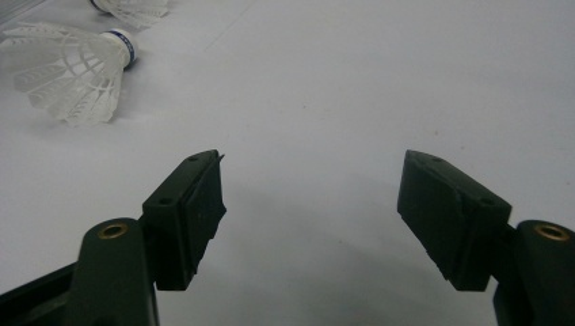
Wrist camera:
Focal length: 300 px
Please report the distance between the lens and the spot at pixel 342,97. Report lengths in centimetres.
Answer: 18.0 cm.
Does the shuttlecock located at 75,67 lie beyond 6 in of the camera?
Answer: Yes.
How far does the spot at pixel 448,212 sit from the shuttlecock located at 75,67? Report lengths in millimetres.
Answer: 235 mm.
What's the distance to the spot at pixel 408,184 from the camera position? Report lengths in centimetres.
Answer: 9.3 cm.
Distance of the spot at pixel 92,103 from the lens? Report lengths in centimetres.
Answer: 19.9 cm.
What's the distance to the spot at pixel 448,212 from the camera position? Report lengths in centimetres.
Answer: 7.5 cm.
